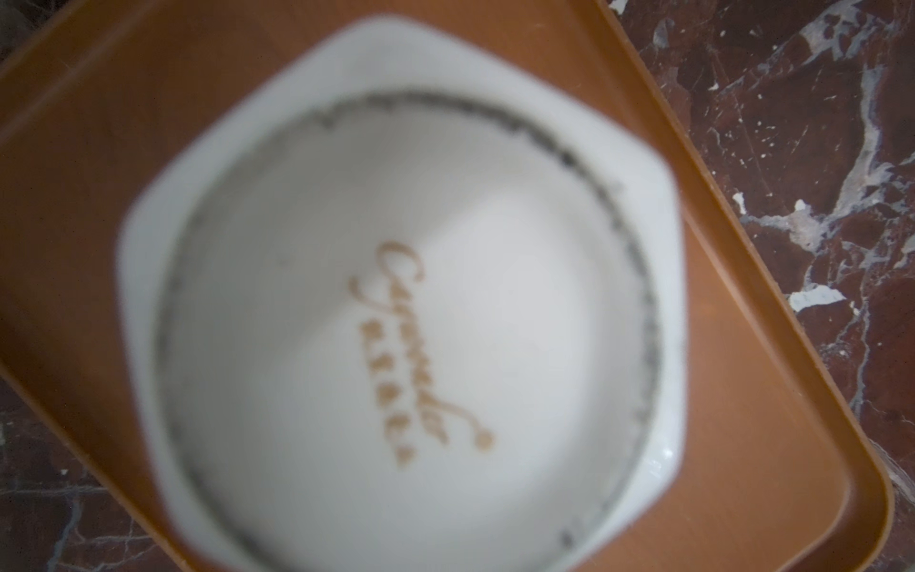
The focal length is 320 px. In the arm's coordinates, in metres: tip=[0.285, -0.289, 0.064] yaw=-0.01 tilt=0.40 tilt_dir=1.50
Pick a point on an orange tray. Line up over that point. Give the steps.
Orange tray: at (779, 497)
Where the gripper would land: (449, 396)
Offset right in the picture ≈ 0.164 m
Offset up in the picture ≈ -0.052 m
Picture right, in the arm's axes = (cos(yaw), sin(yaw)) = (cos(-0.01), sin(-0.01)) = (1.000, -0.010)
Picture up, in the arm's axes = (-sin(yaw), cos(yaw)) = (0.010, 1.000)
Move = offset right × picture right + offset up × picture up = 0.164 × (1.000, -0.010) + (-0.052) × (0.010, 1.000) = (0.163, -0.054) m
Target = tip + move = (0.285, -0.289) + (0.163, -0.054) = (0.448, -0.343) m
Distance to move = √(0.163² + (-0.054)²) = 0.172 m
Lined up already (within 0.02 m)? 0.172 ≥ 0.02, so no
